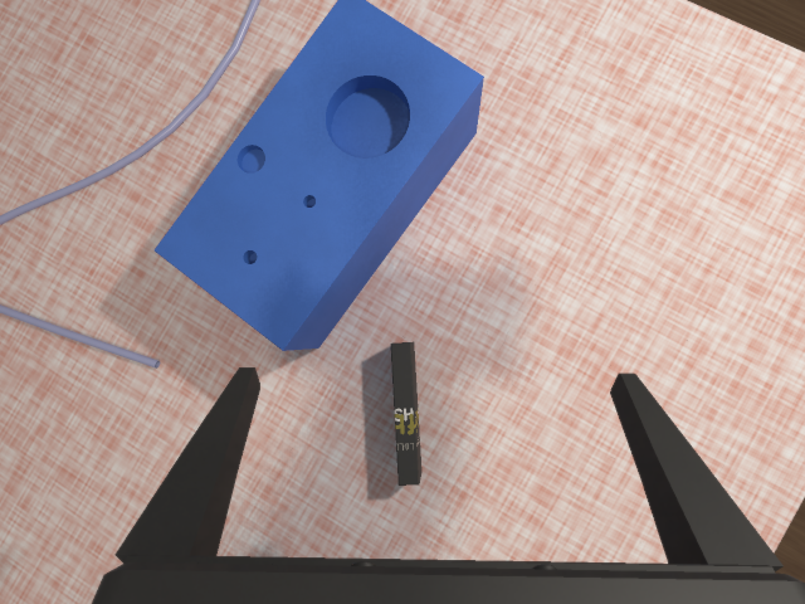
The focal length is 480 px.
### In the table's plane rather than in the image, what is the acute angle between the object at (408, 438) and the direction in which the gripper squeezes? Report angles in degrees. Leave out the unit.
86

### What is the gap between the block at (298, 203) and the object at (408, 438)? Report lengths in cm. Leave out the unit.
4

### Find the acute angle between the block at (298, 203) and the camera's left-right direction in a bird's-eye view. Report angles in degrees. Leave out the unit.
54

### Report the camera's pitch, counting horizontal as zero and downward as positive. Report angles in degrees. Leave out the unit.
83

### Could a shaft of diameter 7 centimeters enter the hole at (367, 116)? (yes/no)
no

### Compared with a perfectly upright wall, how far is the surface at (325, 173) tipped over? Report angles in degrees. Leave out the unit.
90

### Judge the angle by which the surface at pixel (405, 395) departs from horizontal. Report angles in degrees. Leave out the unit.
1

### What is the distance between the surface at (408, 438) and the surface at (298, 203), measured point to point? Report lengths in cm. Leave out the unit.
16

